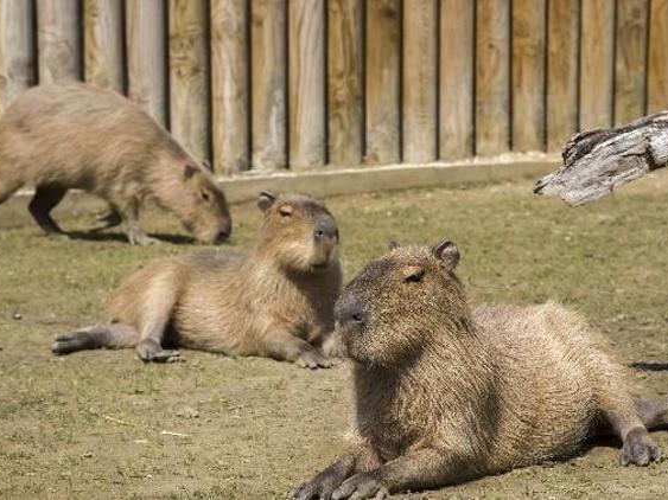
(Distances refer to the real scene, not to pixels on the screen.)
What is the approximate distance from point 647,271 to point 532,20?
18.3 feet

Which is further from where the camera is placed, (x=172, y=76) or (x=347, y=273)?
(x=172, y=76)

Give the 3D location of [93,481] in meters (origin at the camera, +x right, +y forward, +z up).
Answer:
(-0.70, 10.02, -0.67)

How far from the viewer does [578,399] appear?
1041 centimetres

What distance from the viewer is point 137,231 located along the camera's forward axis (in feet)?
64.0

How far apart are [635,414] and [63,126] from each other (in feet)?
29.4

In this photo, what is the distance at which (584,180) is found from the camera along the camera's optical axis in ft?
36.4

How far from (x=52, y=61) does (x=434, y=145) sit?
3.12 metres

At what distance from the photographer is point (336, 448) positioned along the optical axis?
10.7 m

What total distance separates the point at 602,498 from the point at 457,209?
11.0m

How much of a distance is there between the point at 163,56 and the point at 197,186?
1.08 meters

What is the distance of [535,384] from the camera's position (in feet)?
33.5

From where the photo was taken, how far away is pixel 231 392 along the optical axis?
41.1 feet

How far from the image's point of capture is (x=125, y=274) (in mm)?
17218

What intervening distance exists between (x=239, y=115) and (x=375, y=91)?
1.09 metres

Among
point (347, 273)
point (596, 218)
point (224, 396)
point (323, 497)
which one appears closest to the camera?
point (323, 497)

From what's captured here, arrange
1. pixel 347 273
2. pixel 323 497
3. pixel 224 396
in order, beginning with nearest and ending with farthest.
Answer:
pixel 323 497
pixel 224 396
pixel 347 273

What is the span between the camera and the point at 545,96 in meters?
22.7

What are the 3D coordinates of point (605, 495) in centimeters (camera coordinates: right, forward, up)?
(75, 955, -68)

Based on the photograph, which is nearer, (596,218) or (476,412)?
(476,412)

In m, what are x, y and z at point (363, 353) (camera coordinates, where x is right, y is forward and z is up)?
(0.08, 9.45, -0.28)

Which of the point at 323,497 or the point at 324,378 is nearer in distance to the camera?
the point at 323,497

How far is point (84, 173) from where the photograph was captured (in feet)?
64.1
